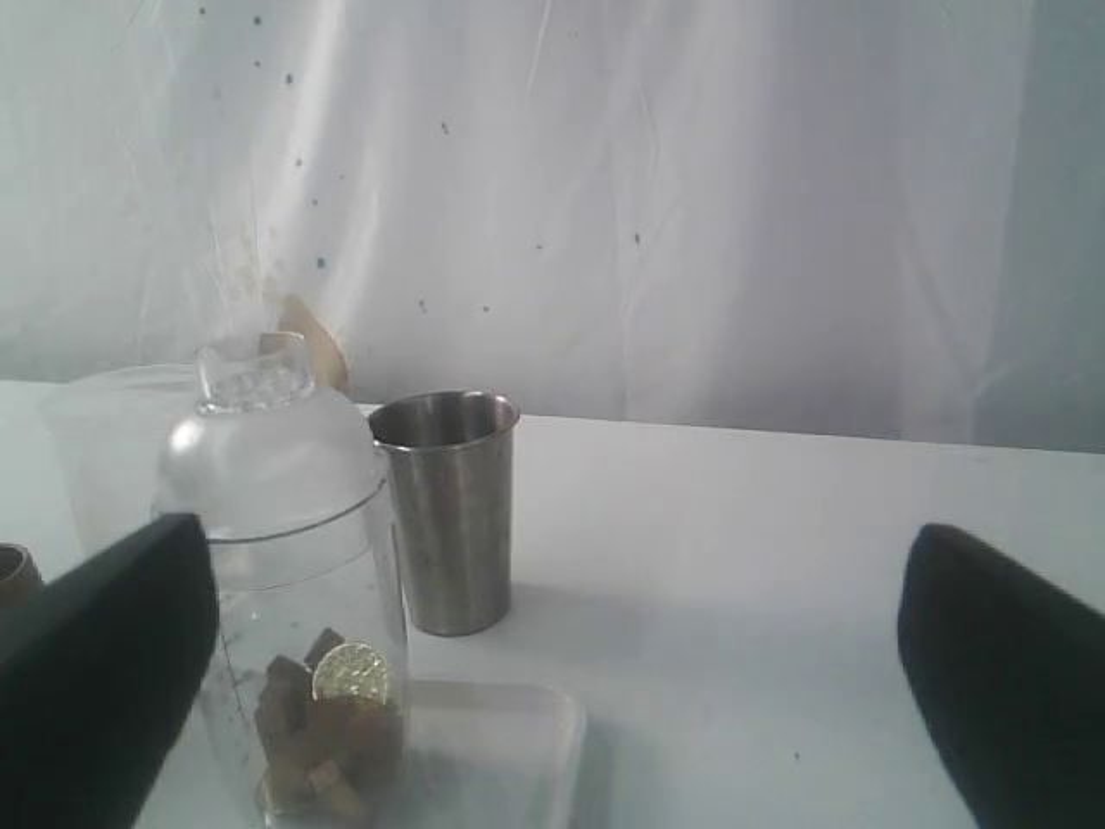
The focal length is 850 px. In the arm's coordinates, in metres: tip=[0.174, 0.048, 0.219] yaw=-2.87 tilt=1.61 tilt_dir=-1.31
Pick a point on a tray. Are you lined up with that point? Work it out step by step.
Tray: pixel (492, 755)
Spot straight below the gripper: below the image
Offset right in the image ~ -0.046 m
Offset up in the image ~ 0.231 m
Image right, in the arm's axes = (cos(yaw), sin(yaw)) = (cos(-2.87), sin(-2.87)) = (-0.963, -0.268)
Image up, in the arm's axes = (-sin(yaw), cos(yaw)) = (0.268, -0.963)
Move = offset right * image right + offset up * image up = -0.046 * (-0.963, -0.268) + 0.231 * (0.268, -0.963) = (0.106, -0.210) m
Target = tip + move = (0.174, 0.048) + (0.106, -0.210) = (0.280, -0.162) m
Distance to move = sqrt(0.106**2 + (-0.210)**2) = 0.235 m
Lined up (within 0.02 m)? 0.235 >= 0.02, so no
